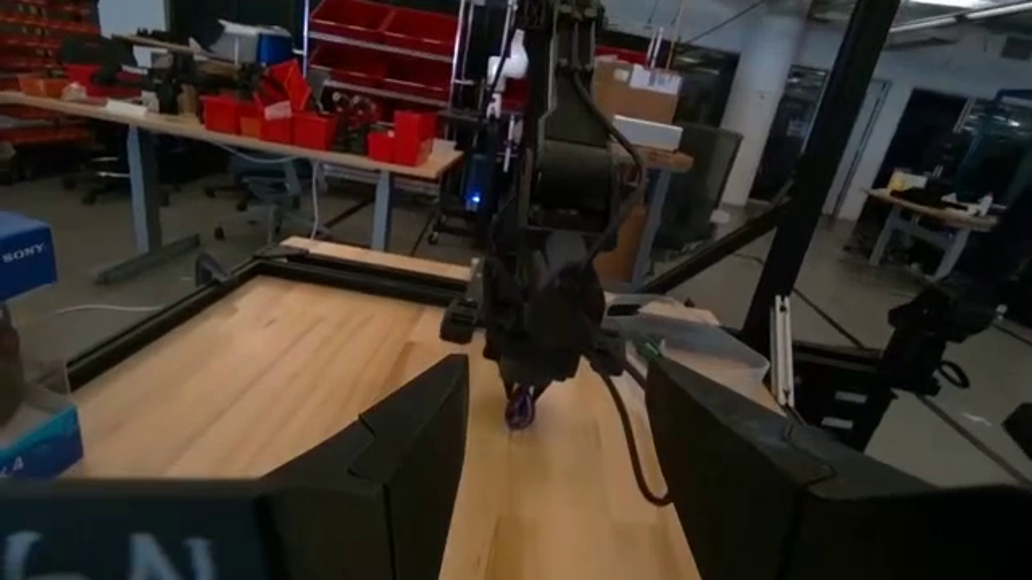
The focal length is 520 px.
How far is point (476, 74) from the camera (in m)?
3.970
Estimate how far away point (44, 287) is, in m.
0.330
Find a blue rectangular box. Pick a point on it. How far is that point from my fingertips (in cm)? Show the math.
Where the fingertips would meet: at (568, 386), depth ≈ 11.0 cm
Blue rectangular box: at (26, 239), depth ≈ 31.1 cm
Forward = object depth − fingertip depth = 31.1 − 11.0 = 20.1 cm
Right of the fingertips ≈ -30.7 cm
Down from the fingertips ≈ -5.3 cm
Straight-line distance = √(forward² + right² + down²) = √(20.1² + (-30.7)² + (-5.3)²) = 37.1 cm
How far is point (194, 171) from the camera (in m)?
3.669
